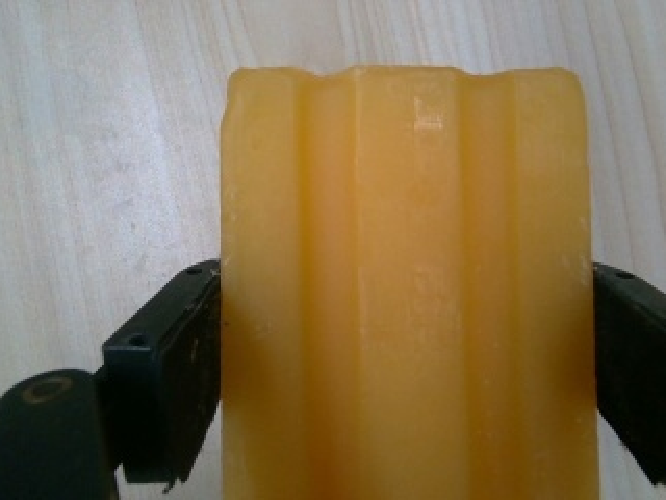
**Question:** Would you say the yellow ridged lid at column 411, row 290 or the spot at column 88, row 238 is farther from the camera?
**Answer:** The spot at column 88, row 238

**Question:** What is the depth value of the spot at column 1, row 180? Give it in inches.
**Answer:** Roughly 7 inches

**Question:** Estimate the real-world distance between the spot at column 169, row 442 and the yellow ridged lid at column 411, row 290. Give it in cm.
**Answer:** Roughly 4 centimetres

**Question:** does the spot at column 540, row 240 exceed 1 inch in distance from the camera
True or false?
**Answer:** True

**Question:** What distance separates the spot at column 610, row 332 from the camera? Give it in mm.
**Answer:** Roughly 78 millimetres

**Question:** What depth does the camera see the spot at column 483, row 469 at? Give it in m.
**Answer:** Roughly 0.08 metres

